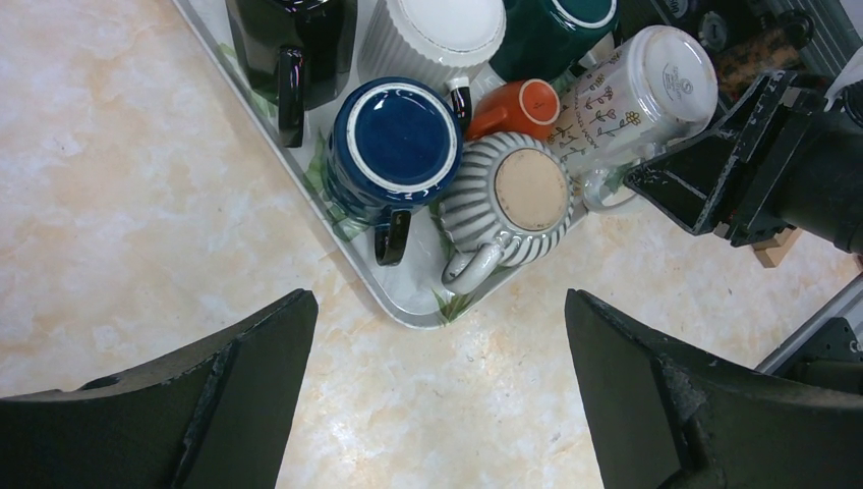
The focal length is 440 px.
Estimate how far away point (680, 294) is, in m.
0.45
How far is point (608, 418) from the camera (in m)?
0.11
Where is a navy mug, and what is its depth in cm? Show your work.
Location: (394, 143)
Edge pixels: (331, 129), (436, 196)
Size in pixels = sqrt((436 - 331)**2 + (196 - 129)**2) = 125 px
Physical size ~ 7.5 cm
Depth = focal length * physical size / size in pixels = 440 * 7.5 / 125 = 26.4 cm
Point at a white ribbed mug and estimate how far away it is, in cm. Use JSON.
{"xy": [433, 41], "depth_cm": 27.3}
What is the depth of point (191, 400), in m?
0.08
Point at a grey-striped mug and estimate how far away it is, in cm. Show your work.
Location: (508, 203)
Edge pixels: (444, 230), (565, 170)
Size in pixels = sqrt((565 - 444)**2 + (230 - 170)**2) = 135 px
Physical size ~ 9.9 cm
Depth = focal length * physical size / size in pixels = 440 * 9.9 / 135 = 32.3 cm
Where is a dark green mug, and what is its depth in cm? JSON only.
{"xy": [556, 28], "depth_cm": 33.5}
